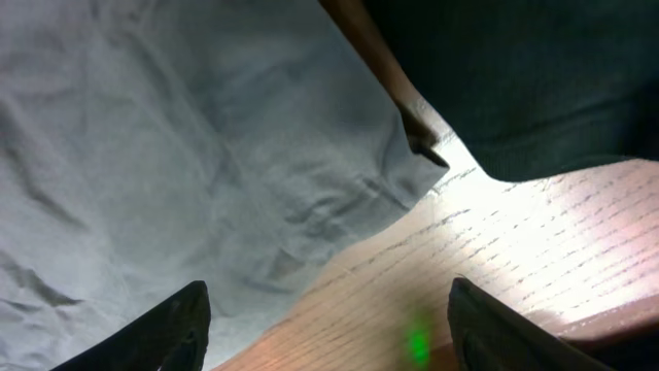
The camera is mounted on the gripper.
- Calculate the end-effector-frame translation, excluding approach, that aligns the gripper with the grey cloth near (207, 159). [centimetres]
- Left by 5.0 cm, up by 2.2 cm.
